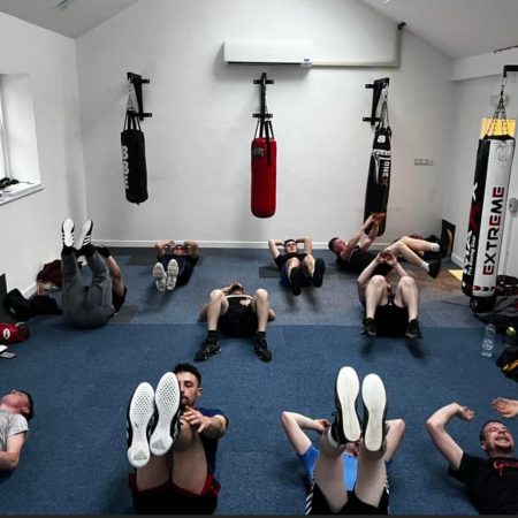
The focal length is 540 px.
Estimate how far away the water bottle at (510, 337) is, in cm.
419.9
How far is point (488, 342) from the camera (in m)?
4.195
